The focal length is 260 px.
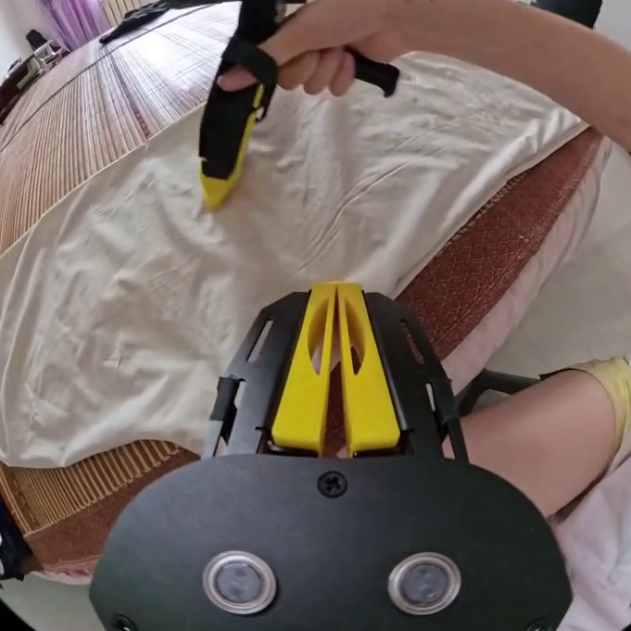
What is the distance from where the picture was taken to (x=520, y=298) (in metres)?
0.25

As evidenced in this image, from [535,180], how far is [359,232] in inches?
11.27

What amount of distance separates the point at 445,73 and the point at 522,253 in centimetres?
36.8

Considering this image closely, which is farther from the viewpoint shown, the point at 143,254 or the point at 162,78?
the point at 162,78

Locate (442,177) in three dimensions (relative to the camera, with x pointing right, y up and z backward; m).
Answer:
(0.142, 0.152, -0.246)

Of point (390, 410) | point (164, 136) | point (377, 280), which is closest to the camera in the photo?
point (390, 410)

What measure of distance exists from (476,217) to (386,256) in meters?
0.12

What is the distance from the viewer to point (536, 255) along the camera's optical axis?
24.0cm

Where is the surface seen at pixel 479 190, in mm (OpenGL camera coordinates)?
(189, 141, -243)

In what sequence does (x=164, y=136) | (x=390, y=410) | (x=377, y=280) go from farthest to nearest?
(x=164, y=136) → (x=377, y=280) → (x=390, y=410)

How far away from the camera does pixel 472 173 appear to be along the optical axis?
247mm

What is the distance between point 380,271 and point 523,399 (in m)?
0.26

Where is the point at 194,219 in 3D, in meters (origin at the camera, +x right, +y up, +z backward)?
(-0.128, 0.097, -0.246)

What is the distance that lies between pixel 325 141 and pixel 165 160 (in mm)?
211

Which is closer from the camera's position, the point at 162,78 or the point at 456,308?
the point at 456,308

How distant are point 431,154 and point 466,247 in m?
0.13

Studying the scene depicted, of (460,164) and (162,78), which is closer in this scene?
(460,164)

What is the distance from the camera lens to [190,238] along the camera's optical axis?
0.24 metres

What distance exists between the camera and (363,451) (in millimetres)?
66

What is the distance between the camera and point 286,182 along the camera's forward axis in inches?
9.86

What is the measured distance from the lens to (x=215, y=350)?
218mm

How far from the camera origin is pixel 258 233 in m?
0.24

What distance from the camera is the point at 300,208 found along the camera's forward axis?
0.24 m
